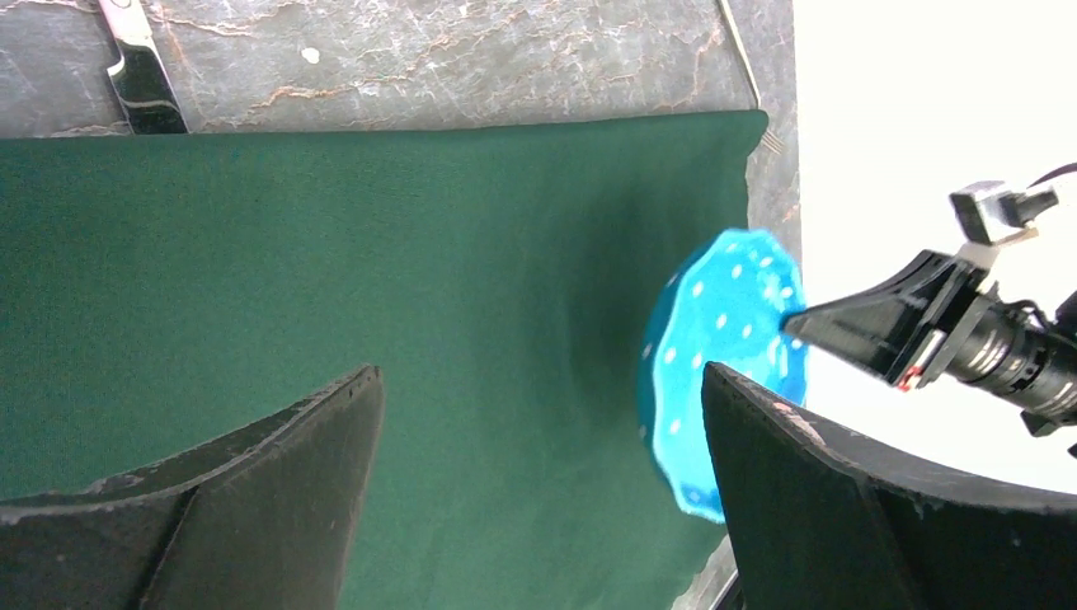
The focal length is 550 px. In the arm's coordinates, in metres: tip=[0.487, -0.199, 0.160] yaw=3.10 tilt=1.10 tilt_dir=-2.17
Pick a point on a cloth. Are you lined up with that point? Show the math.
Cloth: at (318, 253)
Where the gripper would land if lowered straight down: (316, 343)
Error right in the picture ≈ -0.003 m
Error up in the picture ≈ 0.040 m
Picture right, in the arm's axes = (cos(yaw), sin(yaw)) = (cos(3.10), sin(3.10)) = (-0.999, 0.042)
Picture up, in the arm's axes = (-sin(yaw), cos(yaw)) = (-0.042, -0.999)
Move = error right × picture right + error up × picture up = -0.003 × (-0.999, 0.042) + 0.040 × (-0.042, -0.999) = (0.001, -0.040) m
Target = tip + move = (0.487, -0.199) + (0.001, -0.040) = (0.488, -0.239) m
Distance to move = √(0.001² + (-0.040)²) = 0.040 m
Lined up (within 0.02 m)? 0.040 ≥ 0.02, so no
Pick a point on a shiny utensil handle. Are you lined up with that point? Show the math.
Shiny utensil handle: at (137, 71)
Where the gripper would land if lowered straight down: (316, 343)
Error right in the picture ≈ -0.064 m
Error up in the picture ≈ 0.103 m
Picture right, in the arm's axes = (cos(yaw), sin(yaw)) = (cos(3.10), sin(3.10)) = (-0.999, 0.042)
Picture up, in the arm's axes = (-sin(yaw), cos(yaw)) = (-0.042, -0.999)
Move = error right × picture right + error up × picture up = -0.064 × (-0.999, 0.042) + 0.103 × (-0.042, -0.999) = (0.060, -0.106) m
Target = tip + move = (0.487, -0.199) + (0.060, -0.106) = (0.547, -0.305) m
Distance to move = √(0.060² + (-0.106)²) = 0.122 m
Lined up (within 0.02 m)? 0.122 ≥ 0.02, so no
